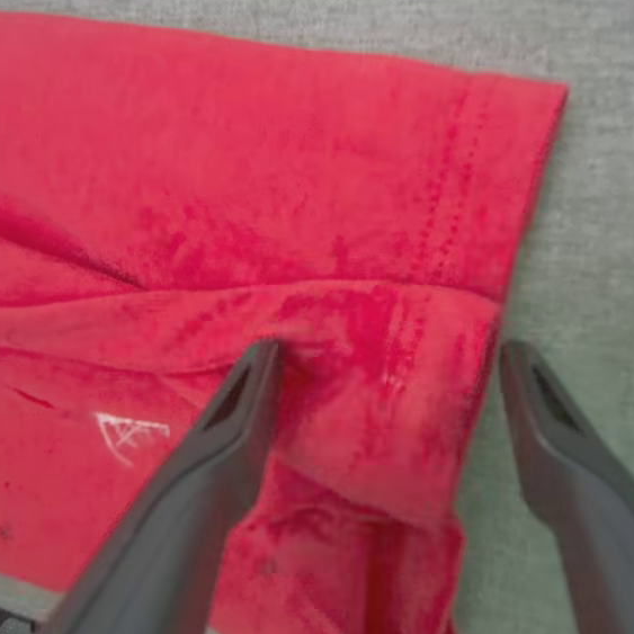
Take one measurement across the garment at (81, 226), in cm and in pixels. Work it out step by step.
Real size ≈ 14.6 cm
Opposite edges: (16, 578), (120, 24)
Size in the image = √((120 − 16)² + (578 − 24)²) = 564 px
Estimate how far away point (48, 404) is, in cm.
13.6
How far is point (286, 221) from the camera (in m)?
0.115
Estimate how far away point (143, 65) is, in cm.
12.0
